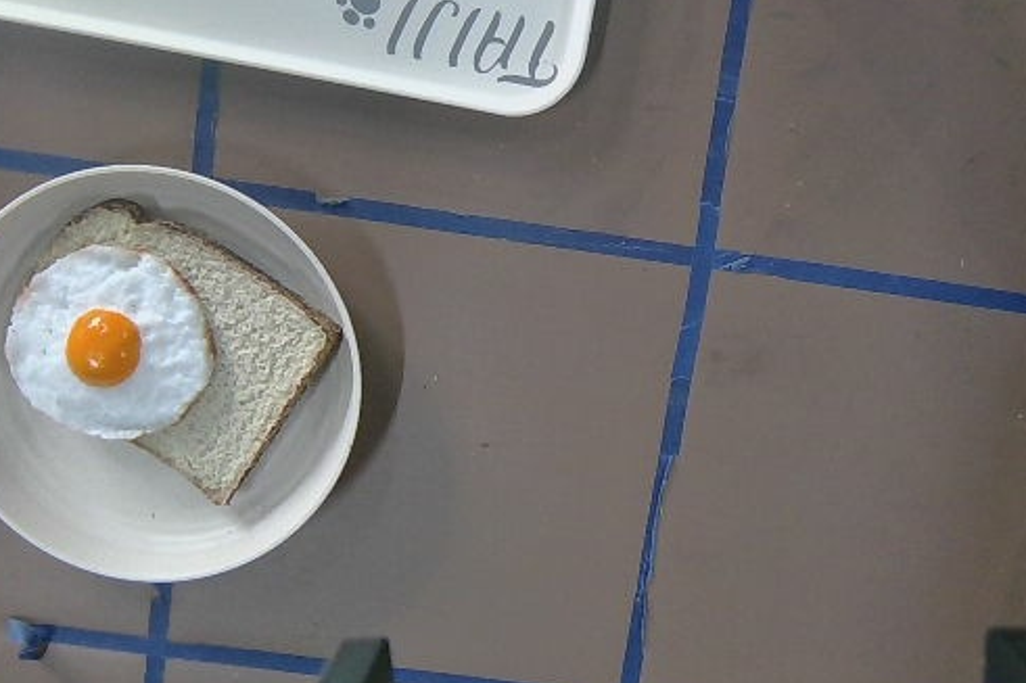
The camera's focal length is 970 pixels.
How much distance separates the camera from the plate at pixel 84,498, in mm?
Close to 481 millimeters.
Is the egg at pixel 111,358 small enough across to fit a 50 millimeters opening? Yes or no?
no
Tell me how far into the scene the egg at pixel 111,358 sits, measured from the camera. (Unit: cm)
That's 44.4 centimeters.
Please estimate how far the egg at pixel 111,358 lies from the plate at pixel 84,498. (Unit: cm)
The distance is about 8.7 centimeters.
